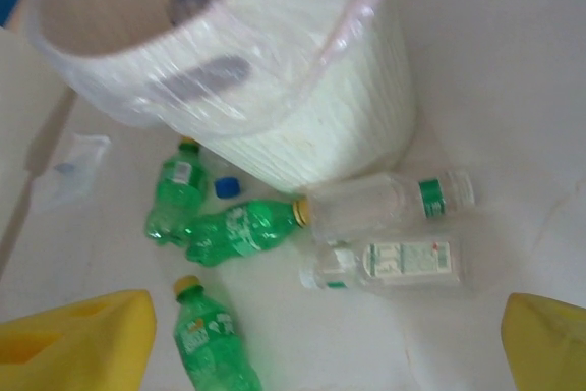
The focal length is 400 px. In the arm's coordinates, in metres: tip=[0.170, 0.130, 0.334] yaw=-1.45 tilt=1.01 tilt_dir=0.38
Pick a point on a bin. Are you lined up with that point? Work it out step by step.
Bin: pixel (336, 119)
Spot straight below the gripper: (462, 365)
Error right in the picture ≈ -0.057 m
Error up in the picture ≈ 0.175 m
Picture right, in the arm's axes = (cos(yaw), sin(yaw)) = (cos(-1.45), sin(-1.45)) = (0.121, -0.993)
Picture up, in the arm's axes = (-sin(yaw), cos(yaw)) = (0.993, 0.121)
Move = error right × picture right + error up × picture up = -0.057 × (0.121, -0.993) + 0.175 × (0.993, 0.121) = (0.167, 0.078) m
New position = tip + move = (0.170, 0.130) + (0.167, 0.078) = (0.337, 0.208) m
Length of the move = √(0.167² + 0.078²) = 0.184 m
Lined up (within 0.02 m)? 0.184 ≥ 0.02, so no
